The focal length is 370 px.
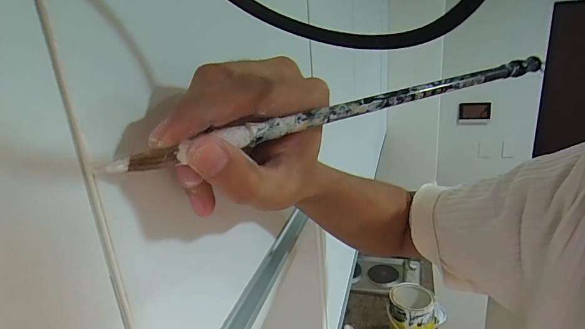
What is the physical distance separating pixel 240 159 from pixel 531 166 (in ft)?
0.873

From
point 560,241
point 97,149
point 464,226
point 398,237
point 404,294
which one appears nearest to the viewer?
point 97,149

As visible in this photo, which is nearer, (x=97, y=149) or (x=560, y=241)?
(x=97, y=149)

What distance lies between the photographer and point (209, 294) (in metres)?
0.247

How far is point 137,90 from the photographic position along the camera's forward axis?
163 millimetres

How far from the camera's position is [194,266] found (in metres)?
0.246

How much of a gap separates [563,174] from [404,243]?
0.175m

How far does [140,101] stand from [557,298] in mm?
314

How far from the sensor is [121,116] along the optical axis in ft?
0.510

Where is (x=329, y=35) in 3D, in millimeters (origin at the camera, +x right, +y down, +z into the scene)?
(15, -53, 152)

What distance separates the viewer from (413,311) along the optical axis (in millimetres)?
1310

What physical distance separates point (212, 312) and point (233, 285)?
2.9 centimetres

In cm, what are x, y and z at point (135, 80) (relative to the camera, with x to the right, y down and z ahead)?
(-6.9, -3.7, 16.1)

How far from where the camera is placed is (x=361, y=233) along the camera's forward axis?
36.5 cm

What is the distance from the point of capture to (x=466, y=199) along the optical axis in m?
0.345

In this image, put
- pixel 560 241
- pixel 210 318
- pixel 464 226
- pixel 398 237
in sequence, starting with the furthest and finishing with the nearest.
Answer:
1. pixel 398 237
2. pixel 464 226
3. pixel 560 241
4. pixel 210 318

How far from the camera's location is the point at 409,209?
1.292ft

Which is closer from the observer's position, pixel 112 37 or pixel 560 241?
pixel 112 37

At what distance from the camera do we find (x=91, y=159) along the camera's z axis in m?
0.139

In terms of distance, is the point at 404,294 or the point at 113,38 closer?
the point at 113,38

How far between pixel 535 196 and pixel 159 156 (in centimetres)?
27.7

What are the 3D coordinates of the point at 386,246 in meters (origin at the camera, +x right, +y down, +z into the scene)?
(0.102, 0.089, 0.401)

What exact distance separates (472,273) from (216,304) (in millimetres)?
237
